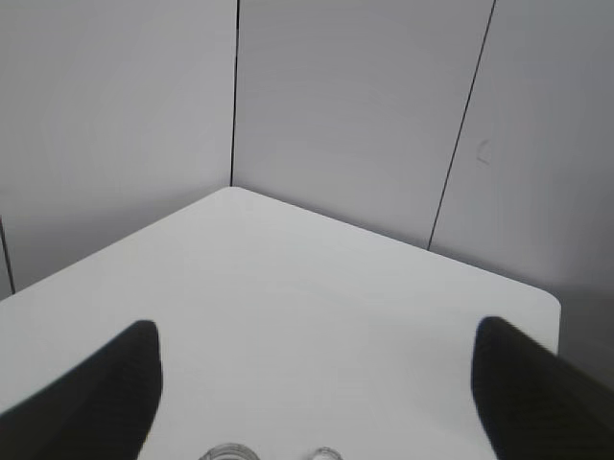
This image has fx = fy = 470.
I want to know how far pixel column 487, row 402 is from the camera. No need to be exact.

0.10 m

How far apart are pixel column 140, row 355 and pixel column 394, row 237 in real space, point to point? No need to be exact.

0.73 m

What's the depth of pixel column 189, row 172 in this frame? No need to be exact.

0.81 m

